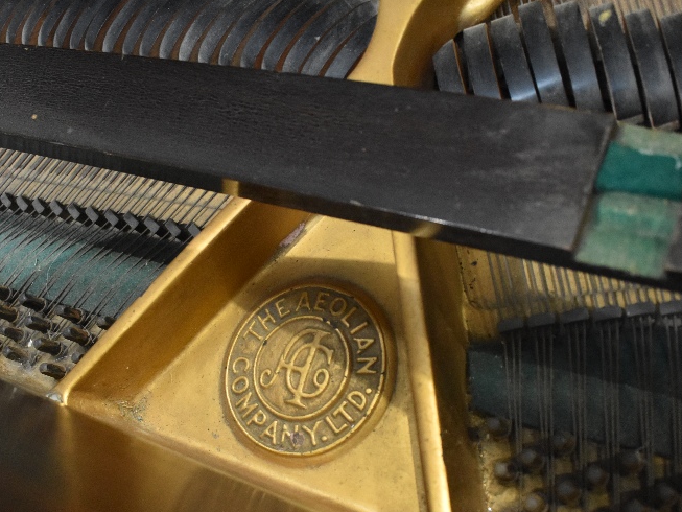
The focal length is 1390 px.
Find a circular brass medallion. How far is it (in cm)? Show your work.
Pixel: (308, 370)
Edges: (248, 435), (369, 305)
Apparent size = √((369 − 248)² + (435 − 305)²) = 178 px
Actual size ≈ 8.5 cm
Depth = focal length × actual size ÷ apparent size = 1390 × 8.5 ÷ 178 = 66.4 cm
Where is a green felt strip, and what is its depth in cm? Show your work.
Pixel: (630, 233)
Edges: (577, 251), (679, 215)
Apparent size = √((679 − 577)² + (251 − 215)²) = 108 px
Actual size ≈ 3.6 cm
Depth = focal length × actual size ÷ apparent size = 1390 × 3.6 ÷ 108 = 46.3 cm
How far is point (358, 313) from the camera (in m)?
0.659
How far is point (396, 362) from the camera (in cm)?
64.4
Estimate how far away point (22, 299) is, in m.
0.770
